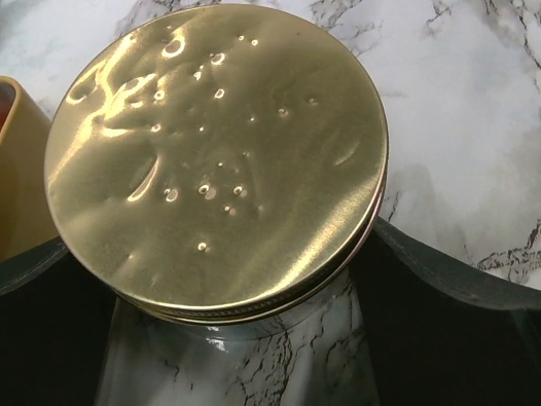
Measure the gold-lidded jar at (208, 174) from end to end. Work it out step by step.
Real size ≈ 7.6 cm
Edge pixels: (118, 293), (320, 28)
Apparent size = √((320 - 118)² + (293 - 28)²) = 333 px
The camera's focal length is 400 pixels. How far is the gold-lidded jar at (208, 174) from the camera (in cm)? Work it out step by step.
Depth = focal length × real size / apparent size = 400 × 7.6 / 333 = 9.1 cm
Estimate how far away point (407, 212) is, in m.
0.154
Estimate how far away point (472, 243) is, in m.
0.146
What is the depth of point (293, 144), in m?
0.088
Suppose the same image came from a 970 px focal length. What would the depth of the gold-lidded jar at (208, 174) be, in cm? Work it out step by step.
Depth = focal length × real size / apparent size = 970 × 7.6 / 333 = 22.1 cm
